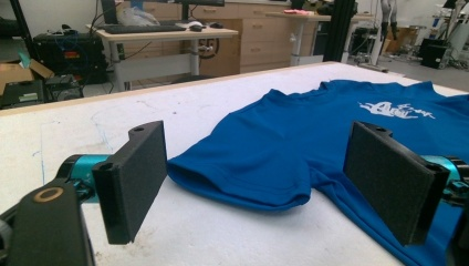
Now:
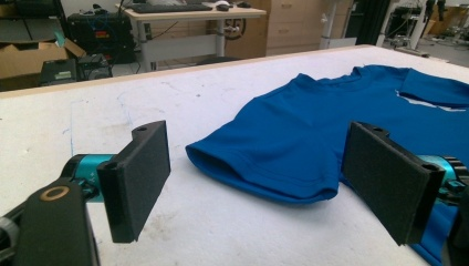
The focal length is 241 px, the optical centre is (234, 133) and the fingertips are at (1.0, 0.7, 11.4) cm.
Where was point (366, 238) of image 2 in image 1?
[339, 238]
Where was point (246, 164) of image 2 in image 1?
[223, 177]
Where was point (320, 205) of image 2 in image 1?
[295, 211]
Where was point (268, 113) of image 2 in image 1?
[242, 127]
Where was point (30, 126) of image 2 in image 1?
out of view
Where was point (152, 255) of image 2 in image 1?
out of view
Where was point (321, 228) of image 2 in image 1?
[297, 232]
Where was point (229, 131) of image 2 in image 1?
[206, 146]
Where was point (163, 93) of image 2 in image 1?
[139, 112]
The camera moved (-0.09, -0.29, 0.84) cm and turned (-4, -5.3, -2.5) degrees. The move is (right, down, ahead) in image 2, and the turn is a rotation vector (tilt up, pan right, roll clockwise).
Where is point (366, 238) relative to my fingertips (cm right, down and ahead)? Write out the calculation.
In image 1: (339, 238)
Lens distortion: small
Without the rotation = (339, 238) rotated by (4, 5.3, 2.5) degrees = (359, 228)
Parallax in y = 228 - 238 = -10 px
Pixels from centre = 228 - 133 = 95 px
Depth = (focal length * move down - pixels from centre * move ahead) / parallax = (241 * (-0.29) - 95 * 0.84) / (-10) = (-69.89 - 79.8) / (-10) = -149.69 / (-10) = 15.0 cm
Right of the camera = (x - centre x) * depth / focal length = (366 - 234) * 15.0 / 241 = 8.2 cm
Down from the camera = (y - centre y) * depth / focal length = (238 - 133) * 15.0 / 241 = 6.5 cm
Offset = (right, down, depth) - fingertips = (8.2, 6.5, 15.0) - (1.0, 0.7, 11.4) = (7.2, 5.8, 3.6) cm
Between the fingers? no
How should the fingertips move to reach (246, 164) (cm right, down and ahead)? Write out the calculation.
In image 1: (223, 177)
Lens distortion: small
Without the rotation = (223, 177) rotated by (4, 5.3, 2.5) degrees = (244, 160)
Parallax in y = 160 - 164 = -4 px, too small to triangulate
Depth by eye: about 19.0 cm
Right of the camera = (x - centre x) * depth / focal length = (246 - 234) * 19.0 / 241 = 0.9 cm
Down from the camera = (y - centre y) * depth / focal length = (164 - 133) * 19.0 / 241 = 2.4 cm
Offset = (right, down, depth) - fingertips = (0.9, 2.4, 19.0) - (1.0, 0.7, 11.4) = (-0.1, 1.7, 7.6) cm
Between the fingers? no
